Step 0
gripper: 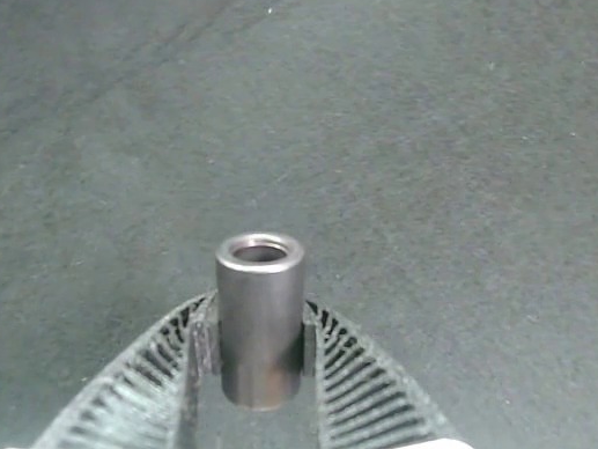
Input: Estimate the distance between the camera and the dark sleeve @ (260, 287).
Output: About 11.1cm.
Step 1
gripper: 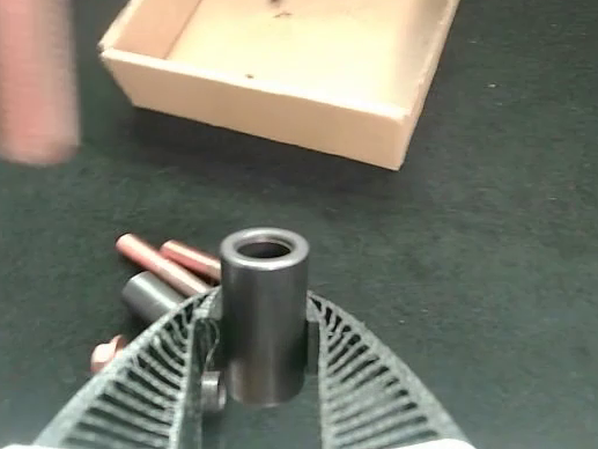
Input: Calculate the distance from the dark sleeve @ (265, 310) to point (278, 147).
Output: About 18.1cm.
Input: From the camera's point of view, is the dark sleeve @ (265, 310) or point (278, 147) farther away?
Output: Point (278, 147).
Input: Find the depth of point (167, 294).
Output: About 23.7cm.
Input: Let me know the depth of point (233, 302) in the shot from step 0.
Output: About 11.4cm.
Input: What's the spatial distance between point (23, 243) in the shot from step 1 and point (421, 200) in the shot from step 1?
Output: About 21.0cm.
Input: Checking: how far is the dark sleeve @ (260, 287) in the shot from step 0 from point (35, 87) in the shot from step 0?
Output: About 15.8cm.
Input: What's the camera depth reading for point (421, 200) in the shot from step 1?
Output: About 25.8cm.
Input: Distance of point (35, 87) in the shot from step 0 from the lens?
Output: About 21.2cm.
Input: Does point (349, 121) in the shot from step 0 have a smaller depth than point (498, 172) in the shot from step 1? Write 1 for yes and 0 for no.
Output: 1
